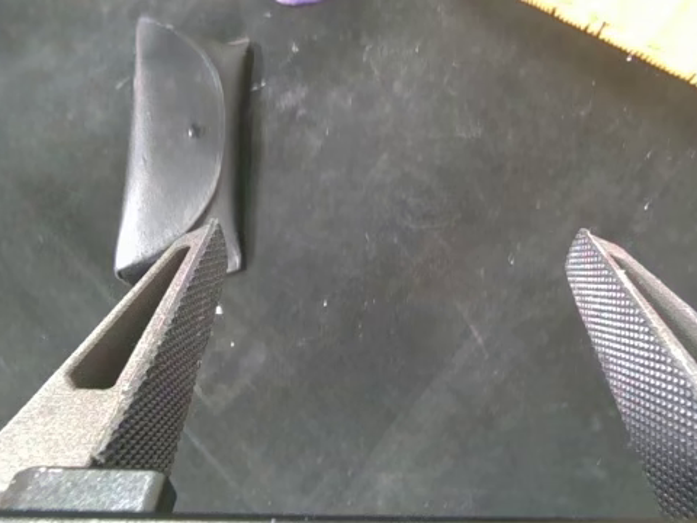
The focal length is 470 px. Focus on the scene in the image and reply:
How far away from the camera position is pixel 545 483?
0.745 ft

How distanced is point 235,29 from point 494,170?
208mm

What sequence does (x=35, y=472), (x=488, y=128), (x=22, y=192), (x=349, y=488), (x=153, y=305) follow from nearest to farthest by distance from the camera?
(x=35, y=472) → (x=153, y=305) → (x=349, y=488) → (x=488, y=128) → (x=22, y=192)

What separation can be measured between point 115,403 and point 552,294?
0.223m

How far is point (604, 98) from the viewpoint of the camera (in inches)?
10.40

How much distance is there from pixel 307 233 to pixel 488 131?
0.404 ft

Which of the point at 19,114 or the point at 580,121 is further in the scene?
the point at 19,114

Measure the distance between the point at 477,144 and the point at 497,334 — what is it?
11.1 centimetres

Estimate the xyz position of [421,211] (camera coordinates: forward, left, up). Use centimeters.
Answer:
(27.4, -4.3, 2.9)

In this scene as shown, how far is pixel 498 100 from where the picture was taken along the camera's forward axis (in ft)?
0.913

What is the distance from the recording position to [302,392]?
0.870 feet

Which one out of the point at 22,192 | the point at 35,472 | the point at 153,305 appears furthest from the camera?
the point at 22,192

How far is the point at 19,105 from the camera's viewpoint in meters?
0.368

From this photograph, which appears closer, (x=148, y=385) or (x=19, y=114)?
(x=148, y=385)

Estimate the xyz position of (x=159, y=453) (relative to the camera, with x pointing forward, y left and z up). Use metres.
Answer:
(0.093, 0.037, -0.038)

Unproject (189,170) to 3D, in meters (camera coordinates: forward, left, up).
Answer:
(0.282, 0.094, 0.054)

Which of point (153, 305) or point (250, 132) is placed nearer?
point (153, 305)

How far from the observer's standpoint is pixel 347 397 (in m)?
0.259

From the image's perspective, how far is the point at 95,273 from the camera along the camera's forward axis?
0.315 metres

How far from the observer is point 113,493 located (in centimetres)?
6.8

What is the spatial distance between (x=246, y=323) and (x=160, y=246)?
0.066m

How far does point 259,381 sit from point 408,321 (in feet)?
0.305

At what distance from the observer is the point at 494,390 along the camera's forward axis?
24.3 cm
